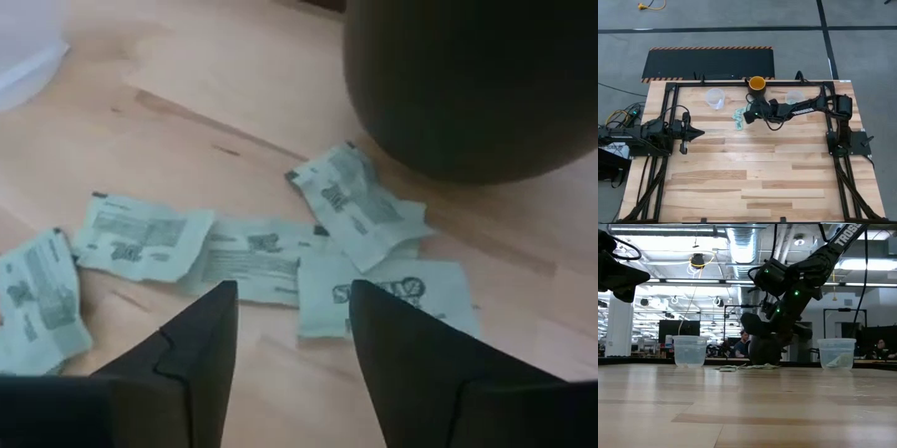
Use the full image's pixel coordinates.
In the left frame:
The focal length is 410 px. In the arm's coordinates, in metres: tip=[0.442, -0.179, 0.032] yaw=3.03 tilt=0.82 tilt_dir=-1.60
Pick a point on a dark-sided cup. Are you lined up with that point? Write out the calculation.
Dark-sided cup: pixel (480, 75)
Where the gripper would land, going straight down: (297, 326)
Offset right in the image ~ 0.053 m
Offset up in the image ~ 0.054 m
Image right, in the arm's axes = (cos(yaw), sin(yaw)) = (cos(3.03), sin(3.03)) = (-0.994, 0.111)
Image up, in the arm's axes = (-sin(yaw), cos(yaw)) = (-0.111, -0.994)
Move = offset right * image right + offset up * image up = 0.053 * (-0.994, 0.111) + 0.054 * (-0.111, -0.994) = (-0.059, -0.048) m
Goal = tip + move = (0.442, -0.179) + (-0.059, -0.048) = (0.383, -0.227) m
Distance to move = sqrt((-0.059)**2 + (-0.048)**2) = 0.076 m
Lined up (within 0.02 m)? 0.076 >= 0.02, so no
